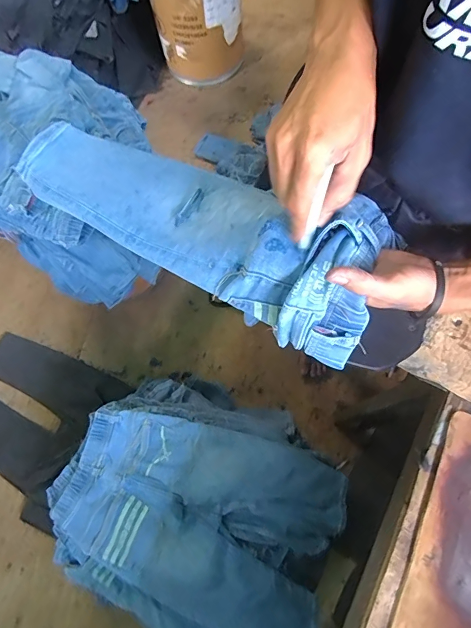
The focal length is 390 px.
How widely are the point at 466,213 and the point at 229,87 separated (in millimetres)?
1530

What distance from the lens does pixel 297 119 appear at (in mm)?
297

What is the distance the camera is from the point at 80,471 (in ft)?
2.744

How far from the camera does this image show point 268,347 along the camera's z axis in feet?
4.304

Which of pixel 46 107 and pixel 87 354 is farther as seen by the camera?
pixel 87 354

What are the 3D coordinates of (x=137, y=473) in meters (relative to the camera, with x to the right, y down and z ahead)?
(-0.208, 0.338, 0.835)

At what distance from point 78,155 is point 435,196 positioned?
1.503 ft

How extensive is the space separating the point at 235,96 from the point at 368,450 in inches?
55.64

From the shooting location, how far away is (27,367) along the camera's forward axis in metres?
1.354

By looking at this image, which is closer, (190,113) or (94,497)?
(94,497)

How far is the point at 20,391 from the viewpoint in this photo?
1.321 metres

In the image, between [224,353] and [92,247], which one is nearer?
[92,247]

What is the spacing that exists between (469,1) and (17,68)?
3.218 ft

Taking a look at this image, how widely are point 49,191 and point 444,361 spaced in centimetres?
54.5

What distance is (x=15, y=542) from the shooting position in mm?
1175

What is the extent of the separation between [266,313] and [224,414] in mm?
553

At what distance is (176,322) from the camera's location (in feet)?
4.486

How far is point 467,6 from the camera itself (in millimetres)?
226

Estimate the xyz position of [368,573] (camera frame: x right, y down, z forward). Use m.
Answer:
(0.161, 0.314, 0.477)

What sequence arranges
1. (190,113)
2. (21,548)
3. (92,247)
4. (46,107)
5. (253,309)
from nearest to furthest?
(253,309) < (46,107) < (92,247) < (21,548) < (190,113)

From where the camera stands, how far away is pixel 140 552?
2.526 ft

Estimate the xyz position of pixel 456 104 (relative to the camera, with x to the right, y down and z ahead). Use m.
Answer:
(0.156, -0.148, 0.279)

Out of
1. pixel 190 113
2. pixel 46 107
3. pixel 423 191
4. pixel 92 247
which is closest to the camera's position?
pixel 423 191
